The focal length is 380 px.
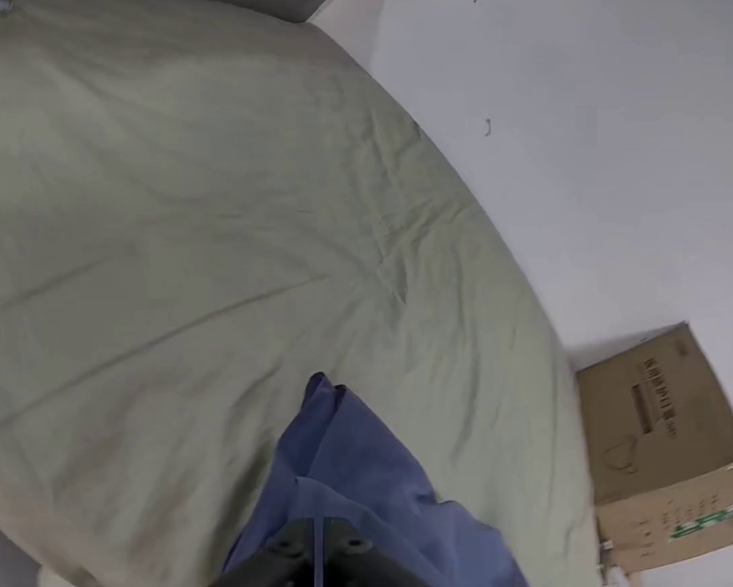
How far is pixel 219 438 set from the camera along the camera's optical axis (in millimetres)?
174

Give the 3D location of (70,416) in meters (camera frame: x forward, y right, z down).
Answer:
(0.122, -0.125, 0.048)

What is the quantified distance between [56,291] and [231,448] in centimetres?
12.1

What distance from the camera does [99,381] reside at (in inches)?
5.56

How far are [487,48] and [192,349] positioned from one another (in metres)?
1.114

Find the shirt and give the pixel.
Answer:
[369,474]

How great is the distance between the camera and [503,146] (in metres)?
1.045

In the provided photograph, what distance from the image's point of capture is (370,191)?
50.4 centimetres

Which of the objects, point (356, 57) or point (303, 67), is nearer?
point (303, 67)

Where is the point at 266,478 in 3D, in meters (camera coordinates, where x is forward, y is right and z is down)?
(0.177, -0.051, 0.096)

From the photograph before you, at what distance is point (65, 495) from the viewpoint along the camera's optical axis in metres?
0.104

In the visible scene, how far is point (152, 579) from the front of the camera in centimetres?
11.2

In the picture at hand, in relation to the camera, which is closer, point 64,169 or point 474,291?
point 64,169

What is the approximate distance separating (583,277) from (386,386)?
1.111m

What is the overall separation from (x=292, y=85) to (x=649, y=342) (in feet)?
4.559

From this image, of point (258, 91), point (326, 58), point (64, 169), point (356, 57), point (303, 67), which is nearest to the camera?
point (64, 169)

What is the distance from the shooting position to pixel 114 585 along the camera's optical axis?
0.104 meters

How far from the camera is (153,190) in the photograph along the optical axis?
0.746ft
